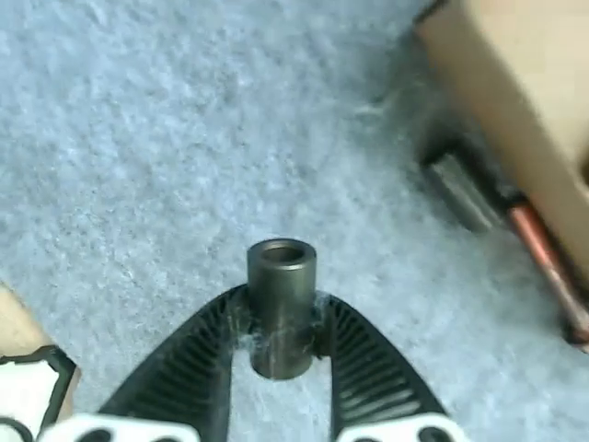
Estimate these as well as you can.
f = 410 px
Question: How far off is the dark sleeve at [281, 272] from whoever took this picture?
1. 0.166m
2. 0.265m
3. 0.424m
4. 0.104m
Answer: 4.

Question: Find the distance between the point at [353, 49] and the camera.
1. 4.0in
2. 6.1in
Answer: 2.

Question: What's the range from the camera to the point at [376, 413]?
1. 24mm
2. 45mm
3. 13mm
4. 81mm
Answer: 4.

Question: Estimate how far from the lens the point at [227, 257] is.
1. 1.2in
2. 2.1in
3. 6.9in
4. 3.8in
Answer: 3.

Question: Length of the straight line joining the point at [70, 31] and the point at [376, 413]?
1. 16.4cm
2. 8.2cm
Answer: 1.

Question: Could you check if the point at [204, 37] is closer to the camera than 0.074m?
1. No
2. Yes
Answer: 1.

